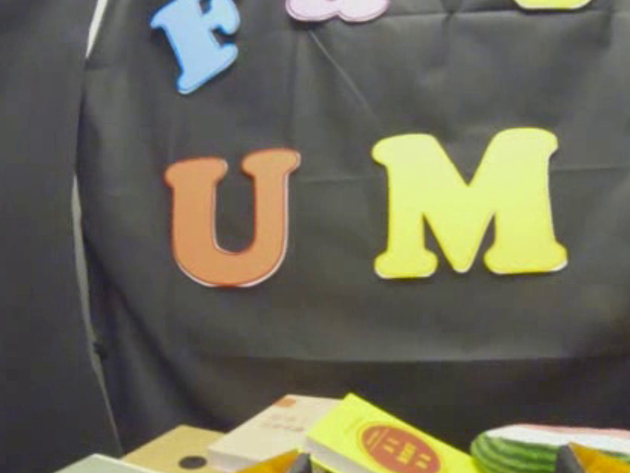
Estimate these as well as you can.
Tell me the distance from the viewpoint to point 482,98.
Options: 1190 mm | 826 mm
826 mm
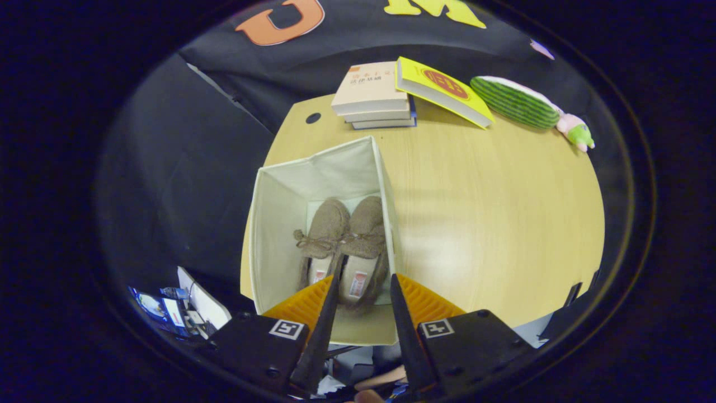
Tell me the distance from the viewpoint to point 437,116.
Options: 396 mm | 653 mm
396 mm
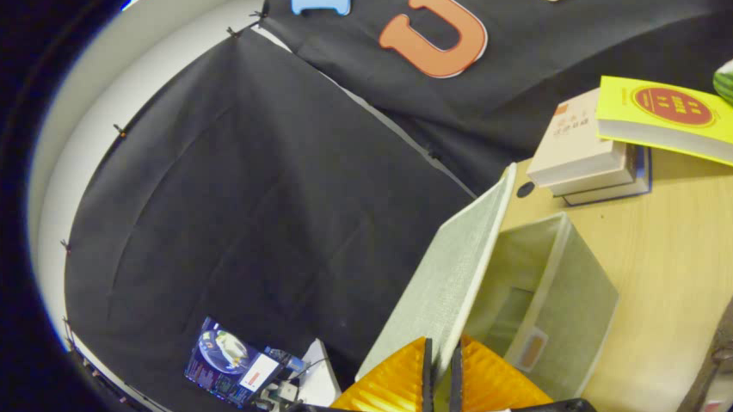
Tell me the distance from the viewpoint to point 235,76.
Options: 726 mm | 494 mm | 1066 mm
1066 mm
